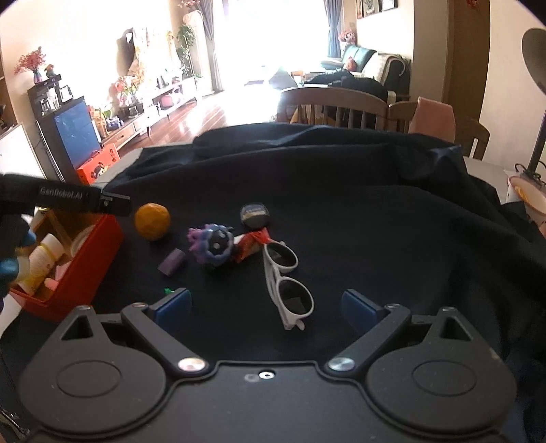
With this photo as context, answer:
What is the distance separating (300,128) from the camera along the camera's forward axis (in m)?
0.495

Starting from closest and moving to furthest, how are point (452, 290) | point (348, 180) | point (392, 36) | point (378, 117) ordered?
point (452, 290) → point (348, 180) → point (378, 117) → point (392, 36)

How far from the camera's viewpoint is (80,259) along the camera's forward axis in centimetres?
26.6

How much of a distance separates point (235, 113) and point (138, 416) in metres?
3.611

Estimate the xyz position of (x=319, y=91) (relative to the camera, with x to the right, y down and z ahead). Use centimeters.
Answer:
(20.1, -56.5, 88.7)

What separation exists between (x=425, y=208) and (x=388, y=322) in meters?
0.321

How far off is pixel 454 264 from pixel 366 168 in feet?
0.676

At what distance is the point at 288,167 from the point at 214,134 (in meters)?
0.219

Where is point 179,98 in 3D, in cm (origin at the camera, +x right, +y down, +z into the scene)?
(-138.2, -209.7, 338.6)

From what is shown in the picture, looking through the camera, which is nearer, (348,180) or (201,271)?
(201,271)

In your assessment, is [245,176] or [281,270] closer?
[281,270]

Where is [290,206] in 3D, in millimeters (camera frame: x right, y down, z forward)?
(33, -41, 377)

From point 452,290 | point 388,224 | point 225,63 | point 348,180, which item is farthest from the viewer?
point 225,63

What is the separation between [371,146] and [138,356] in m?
0.427

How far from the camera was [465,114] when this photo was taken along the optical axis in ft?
4.928

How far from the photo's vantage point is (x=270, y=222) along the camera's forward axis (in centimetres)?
35.7

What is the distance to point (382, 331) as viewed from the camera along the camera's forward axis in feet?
0.232

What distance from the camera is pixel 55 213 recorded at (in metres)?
0.351

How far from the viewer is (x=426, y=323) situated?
0.238 ft

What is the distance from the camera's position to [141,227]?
325 millimetres

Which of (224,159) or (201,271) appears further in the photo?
(224,159)

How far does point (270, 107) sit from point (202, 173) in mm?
2892

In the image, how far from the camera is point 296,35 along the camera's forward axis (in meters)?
3.451
